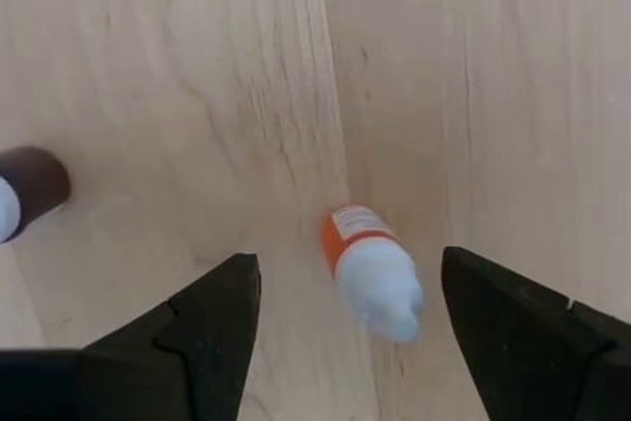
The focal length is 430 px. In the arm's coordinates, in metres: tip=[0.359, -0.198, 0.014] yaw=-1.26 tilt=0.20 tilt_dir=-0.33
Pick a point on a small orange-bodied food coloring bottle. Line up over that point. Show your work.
Small orange-bodied food coloring bottle: pixel (369, 269)
Spot straight below the gripper: (354, 262)
Gap right in the image ≈ -0.003 m
Gap up in the image ≈ 0.008 m
Image right, in the arm's axes = (cos(yaw), sin(yaw)) = (cos(-1.26), sin(-1.26)) = (0.306, -0.952)
Image up, in the arm's axes = (-sin(yaw), cos(yaw)) = (0.952, 0.306)
Move = gap right · image right + gap up · image up = -0.003 · (0.306, -0.952) + 0.008 · (0.952, 0.306) = (0.007, 0.005) m
Target = tip + move = (0.359, -0.198) + (0.007, 0.005) = (0.366, -0.193) m
Distance to move = √(0.007² + 0.005²) = 0.009 m
Lined up already (within 0.02 m)? 0.009 < 0.02, so yes
